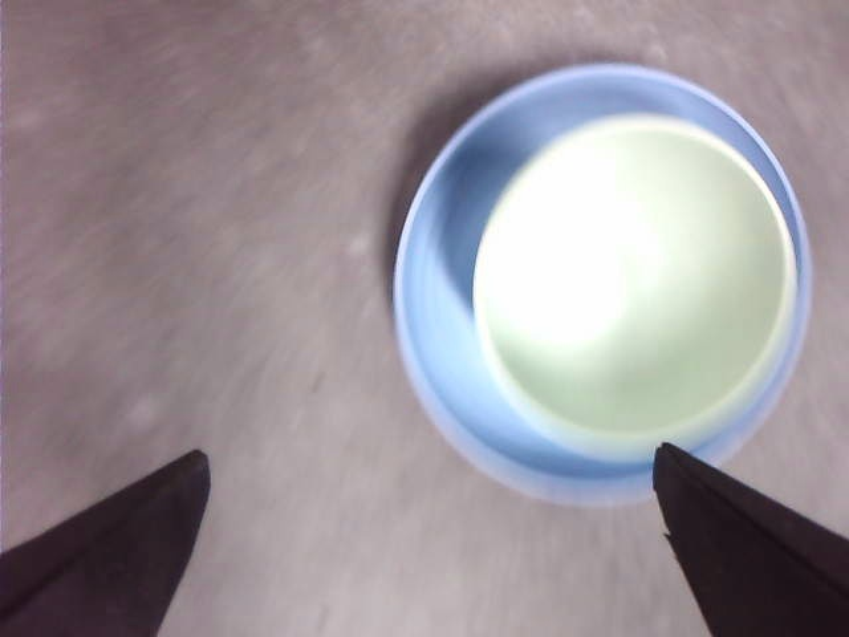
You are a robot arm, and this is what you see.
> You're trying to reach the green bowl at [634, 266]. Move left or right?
right
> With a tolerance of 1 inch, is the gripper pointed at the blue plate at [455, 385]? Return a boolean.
false
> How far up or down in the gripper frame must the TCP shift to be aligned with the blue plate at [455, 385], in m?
0.06 meters down
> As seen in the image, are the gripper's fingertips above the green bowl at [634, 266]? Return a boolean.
false
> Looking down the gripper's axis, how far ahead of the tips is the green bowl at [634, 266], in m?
0.18 meters
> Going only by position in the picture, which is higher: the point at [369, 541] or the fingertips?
the fingertips
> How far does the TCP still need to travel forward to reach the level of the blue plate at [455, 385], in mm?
152 millimeters
